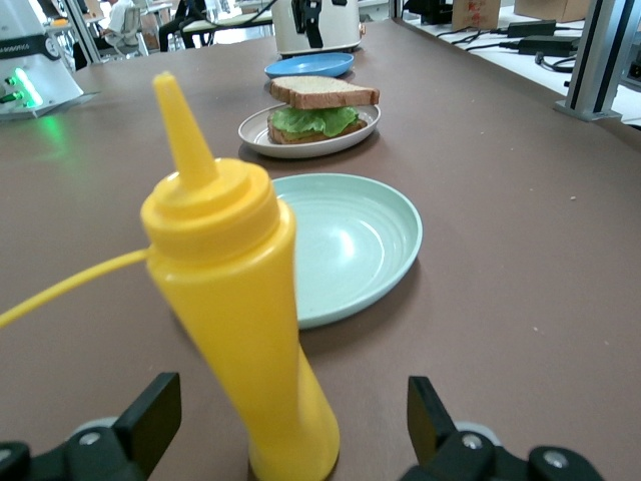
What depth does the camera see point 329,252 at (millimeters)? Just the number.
317
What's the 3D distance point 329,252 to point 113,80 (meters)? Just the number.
1.128
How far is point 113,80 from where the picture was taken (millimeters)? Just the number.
1128
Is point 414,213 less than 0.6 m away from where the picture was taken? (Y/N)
Y
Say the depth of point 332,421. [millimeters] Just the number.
181
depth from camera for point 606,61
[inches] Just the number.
18.1
